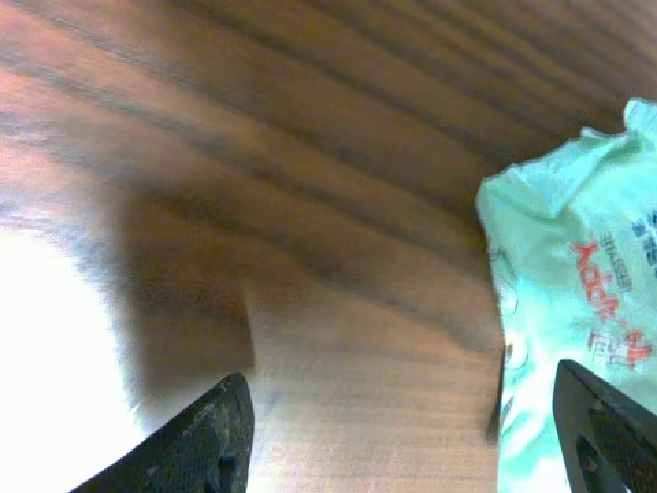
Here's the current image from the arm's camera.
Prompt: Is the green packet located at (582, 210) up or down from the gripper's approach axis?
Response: up

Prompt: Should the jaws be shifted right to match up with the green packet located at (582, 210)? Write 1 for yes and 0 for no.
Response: 1

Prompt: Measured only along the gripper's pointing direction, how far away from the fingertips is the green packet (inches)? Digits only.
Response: 1.7

